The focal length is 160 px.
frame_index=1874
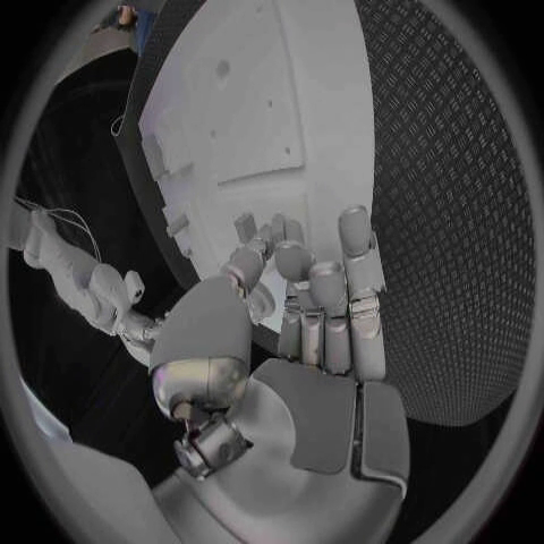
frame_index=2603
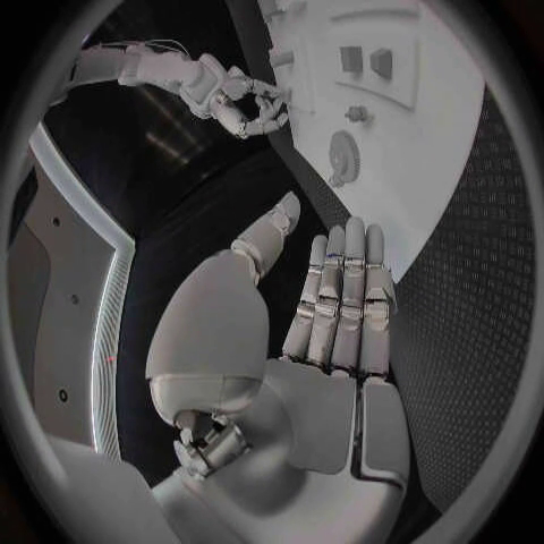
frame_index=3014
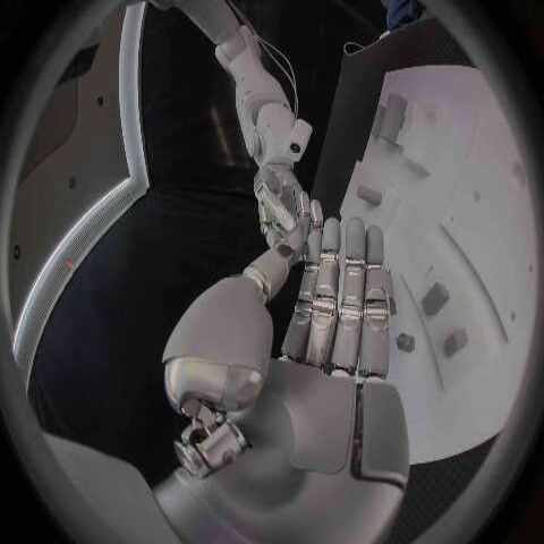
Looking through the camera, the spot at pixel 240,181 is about 141cm away.
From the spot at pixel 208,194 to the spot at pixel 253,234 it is 69cm.
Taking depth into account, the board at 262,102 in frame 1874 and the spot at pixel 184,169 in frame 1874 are 15cm apart.
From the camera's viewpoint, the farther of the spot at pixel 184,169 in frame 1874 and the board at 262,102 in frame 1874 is the spot at pixel 184,169 in frame 1874.
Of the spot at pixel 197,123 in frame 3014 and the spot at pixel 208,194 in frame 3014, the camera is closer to the spot at pixel 197,123 in frame 3014.
